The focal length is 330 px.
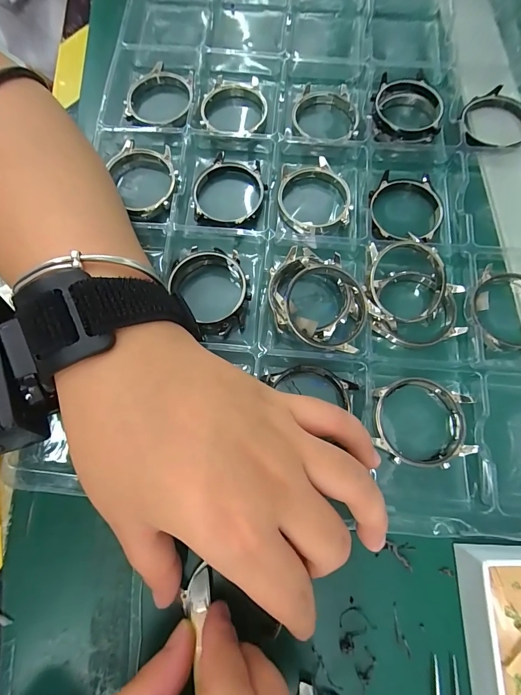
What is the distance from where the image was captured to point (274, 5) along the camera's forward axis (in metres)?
0.26

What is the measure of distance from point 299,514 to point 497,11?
0.38 metres

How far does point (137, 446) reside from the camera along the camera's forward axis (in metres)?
0.11

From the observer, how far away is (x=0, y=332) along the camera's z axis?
137mm

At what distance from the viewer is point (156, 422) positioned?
0.12 meters

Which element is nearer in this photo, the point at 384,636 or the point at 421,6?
the point at 384,636

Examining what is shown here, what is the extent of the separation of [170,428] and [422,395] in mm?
143

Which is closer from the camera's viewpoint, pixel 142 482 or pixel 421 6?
pixel 142 482

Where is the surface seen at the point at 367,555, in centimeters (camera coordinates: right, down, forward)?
(5.4, 10.5, 16.8)

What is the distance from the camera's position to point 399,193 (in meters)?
0.22

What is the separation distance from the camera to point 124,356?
12.2cm

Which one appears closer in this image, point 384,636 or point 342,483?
point 342,483

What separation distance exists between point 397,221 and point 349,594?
216mm

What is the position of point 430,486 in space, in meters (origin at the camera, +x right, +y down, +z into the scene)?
(0.089, 0.073, 0.176)

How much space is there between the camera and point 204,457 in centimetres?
11.4

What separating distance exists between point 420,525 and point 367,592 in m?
0.04

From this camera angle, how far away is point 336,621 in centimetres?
16.1

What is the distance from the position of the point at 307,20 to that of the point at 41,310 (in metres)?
0.31

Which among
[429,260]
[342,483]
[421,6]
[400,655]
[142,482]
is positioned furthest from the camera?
[421,6]

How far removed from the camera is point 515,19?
0.860 feet

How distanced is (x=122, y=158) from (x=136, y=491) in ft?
0.71

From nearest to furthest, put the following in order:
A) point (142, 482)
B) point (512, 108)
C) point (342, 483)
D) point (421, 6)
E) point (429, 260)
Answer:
point (142, 482), point (342, 483), point (429, 260), point (512, 108), point (421, 6)

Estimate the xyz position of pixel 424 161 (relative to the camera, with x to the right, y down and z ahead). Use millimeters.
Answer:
(111, -126, 227)
